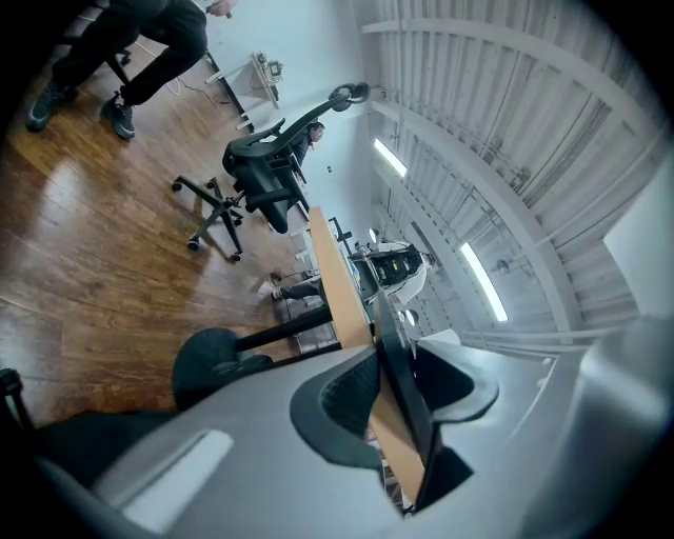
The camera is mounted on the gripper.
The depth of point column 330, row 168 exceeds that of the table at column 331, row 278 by 3.84 metres.
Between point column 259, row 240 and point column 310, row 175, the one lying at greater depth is point column 310, row 175.
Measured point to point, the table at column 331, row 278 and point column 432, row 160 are 3.51 metres apart.
